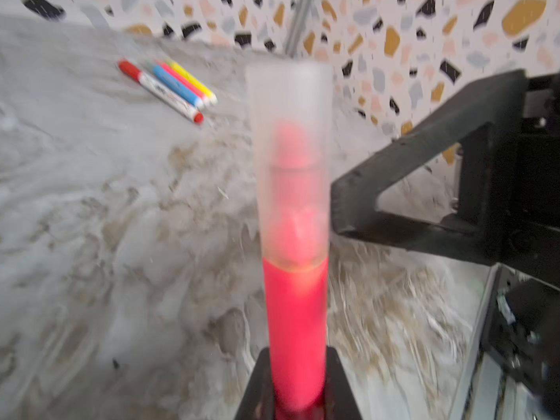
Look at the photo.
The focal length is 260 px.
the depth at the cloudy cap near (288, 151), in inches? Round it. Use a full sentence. The cloudy cap near (288, 151) sits 2 in from the camera.
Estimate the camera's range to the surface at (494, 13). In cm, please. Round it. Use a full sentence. The camera is separated from the surface at (494, 13) by 51 cm.
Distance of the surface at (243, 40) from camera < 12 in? nope
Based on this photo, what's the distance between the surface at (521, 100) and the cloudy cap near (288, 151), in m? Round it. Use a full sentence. Between the surface at (521, 100) and the cloudy cap near (288, 151), the distance is 0.10 m.
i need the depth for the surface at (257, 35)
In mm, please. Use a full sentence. The surface at (257, 35) sits 743 mm from the camera.
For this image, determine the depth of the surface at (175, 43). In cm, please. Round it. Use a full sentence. The z-distance from the camera to the surface at (175, 43) is 55 cm.
